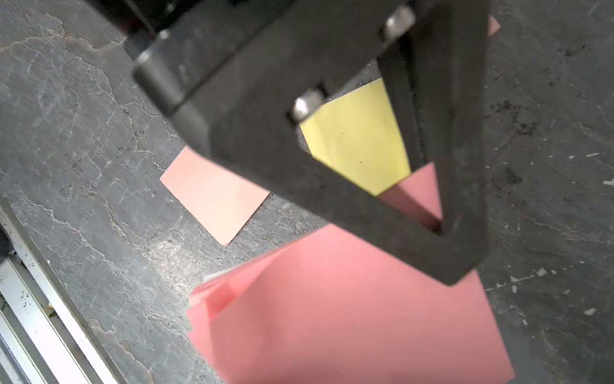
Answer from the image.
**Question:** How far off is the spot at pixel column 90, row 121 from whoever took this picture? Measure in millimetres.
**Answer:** 281

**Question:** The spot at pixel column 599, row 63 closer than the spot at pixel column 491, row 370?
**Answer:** no

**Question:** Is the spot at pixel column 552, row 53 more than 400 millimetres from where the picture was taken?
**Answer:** no

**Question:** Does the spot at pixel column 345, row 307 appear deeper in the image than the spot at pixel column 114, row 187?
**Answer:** no

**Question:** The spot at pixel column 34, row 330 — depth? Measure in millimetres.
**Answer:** 261

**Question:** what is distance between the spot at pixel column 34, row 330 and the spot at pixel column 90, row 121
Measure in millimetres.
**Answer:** 165

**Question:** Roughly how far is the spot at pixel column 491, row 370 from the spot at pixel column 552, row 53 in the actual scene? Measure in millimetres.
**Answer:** 231

